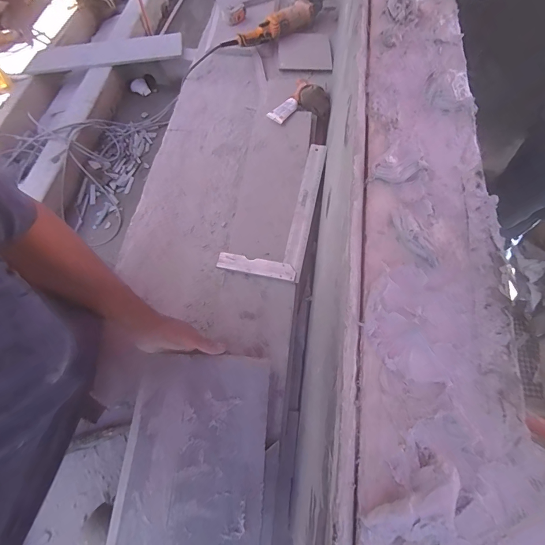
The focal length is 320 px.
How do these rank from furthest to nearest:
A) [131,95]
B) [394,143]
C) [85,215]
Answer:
[131,95] > [85,215] > [394,143]

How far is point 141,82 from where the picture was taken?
204.6 cm

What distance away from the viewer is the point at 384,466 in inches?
9.75

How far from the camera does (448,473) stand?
22.8 cm

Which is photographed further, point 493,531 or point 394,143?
point 394,143

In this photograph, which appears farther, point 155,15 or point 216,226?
point 155,15

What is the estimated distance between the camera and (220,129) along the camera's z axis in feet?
2.99

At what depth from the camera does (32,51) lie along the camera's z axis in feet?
6.73

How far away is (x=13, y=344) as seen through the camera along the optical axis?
0.634ft

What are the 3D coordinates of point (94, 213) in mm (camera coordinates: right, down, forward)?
(-940, -317, 1732)

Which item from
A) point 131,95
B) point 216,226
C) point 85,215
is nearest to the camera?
point 216,226

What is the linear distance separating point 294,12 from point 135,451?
1.27 m

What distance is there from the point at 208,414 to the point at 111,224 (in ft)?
4.76

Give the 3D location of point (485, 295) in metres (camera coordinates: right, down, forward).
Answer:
(0.199, 0.021, 0.296)

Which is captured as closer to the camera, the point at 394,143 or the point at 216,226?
the point at 394,143

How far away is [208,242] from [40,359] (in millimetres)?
561

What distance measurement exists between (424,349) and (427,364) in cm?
1.2

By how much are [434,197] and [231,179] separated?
59.8 centimetres

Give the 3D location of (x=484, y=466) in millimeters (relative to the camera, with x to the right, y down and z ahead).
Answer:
(160, 146, 244)

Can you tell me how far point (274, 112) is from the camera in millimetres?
800

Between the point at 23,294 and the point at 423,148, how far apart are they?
0.40 meters

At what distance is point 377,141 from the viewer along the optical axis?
373 mm

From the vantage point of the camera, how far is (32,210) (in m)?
0.28
